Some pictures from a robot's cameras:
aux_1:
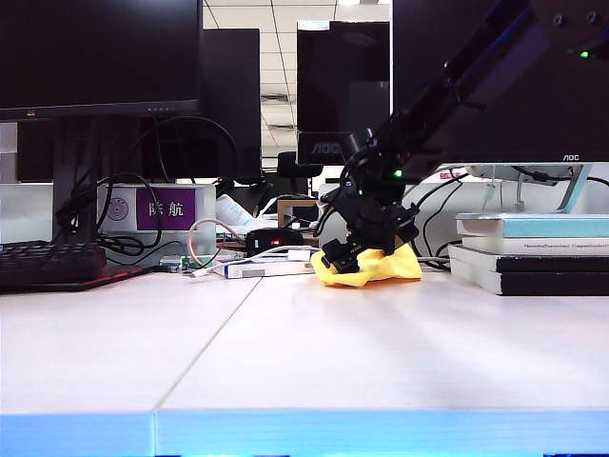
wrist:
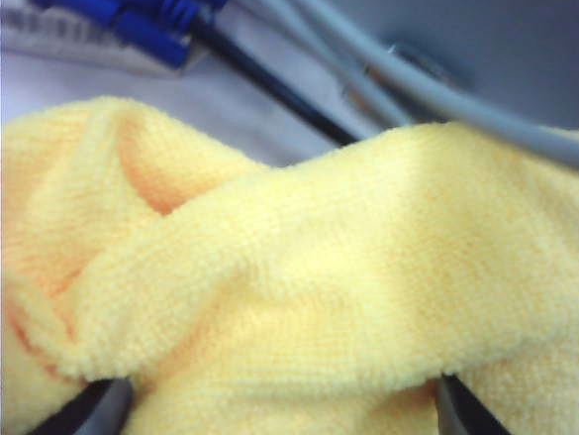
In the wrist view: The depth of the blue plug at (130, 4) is 112 millimetres.
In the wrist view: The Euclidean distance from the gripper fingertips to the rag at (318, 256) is 25 millimetres.
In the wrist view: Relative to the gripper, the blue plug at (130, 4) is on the left.
